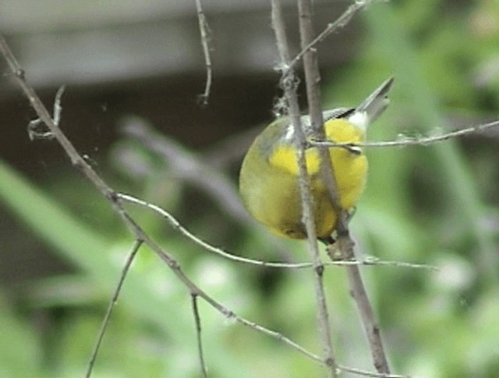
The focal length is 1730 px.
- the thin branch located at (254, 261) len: 14 centimeters
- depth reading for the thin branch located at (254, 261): 71 centimeters
